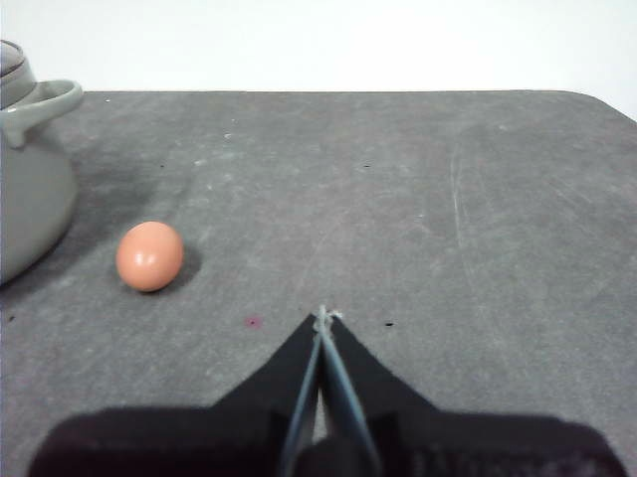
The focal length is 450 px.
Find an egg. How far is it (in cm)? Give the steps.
Location: (149, 255)
Opposite edges: (134, 288), (166, 224)
Size in pixels = sqrt((166 - 134)^2 + (288 - 224)^2) = 72 px
Real size: about 5.1 cm
Distance from the camera = focal length * real size / size in pixels = 450 * 5.1 / 72 = 31.9 cm
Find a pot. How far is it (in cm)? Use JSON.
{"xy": [30, 189], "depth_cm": 30.3}
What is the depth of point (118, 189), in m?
0.44
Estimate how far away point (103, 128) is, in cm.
57.9
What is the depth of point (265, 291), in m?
0.32
